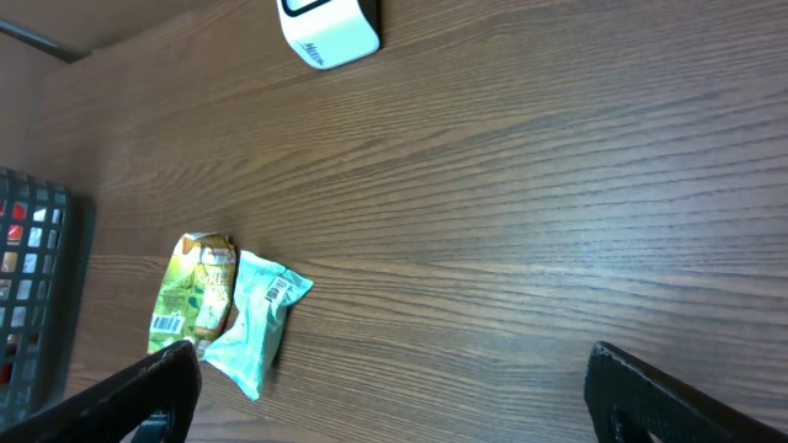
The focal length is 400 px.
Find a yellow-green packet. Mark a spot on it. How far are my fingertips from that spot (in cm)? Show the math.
Where the fingertips would meet: pixel (389, 365), depth ≈ 9.5 cm
Yellow-green packet: pixel (195, 293), depth ≈ 42.2 cm
Forward = object depth - fingertip depth = 42.2 - 9.5 = 32.7 cm
Right of the fingertips ≈ -20.7 cm
Down from the fingertips ≈ 4.4 cm
Straight-line distance = √(forward² + right² + down²) = √(32.7² + (-20.7)² + 4.4²) = 39.0 cm
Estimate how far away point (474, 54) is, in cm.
36.1
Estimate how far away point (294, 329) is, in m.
0.403
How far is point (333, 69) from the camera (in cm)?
44.3
